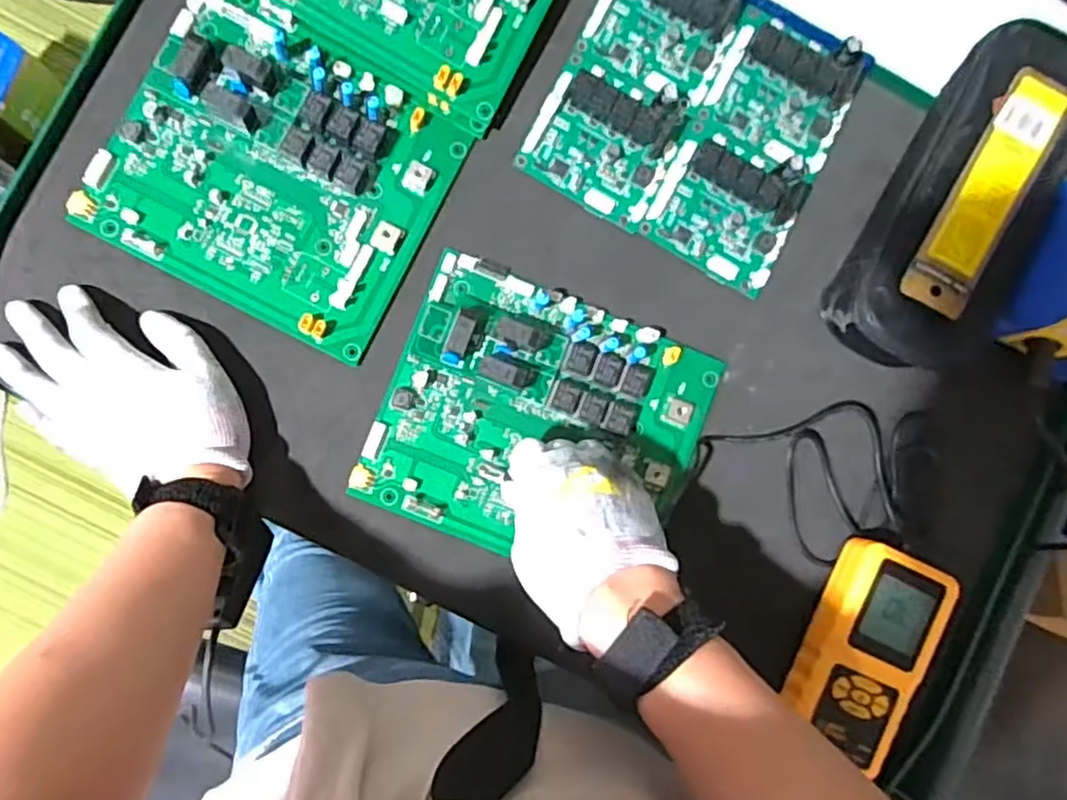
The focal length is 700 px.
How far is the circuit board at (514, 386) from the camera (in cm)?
44.6
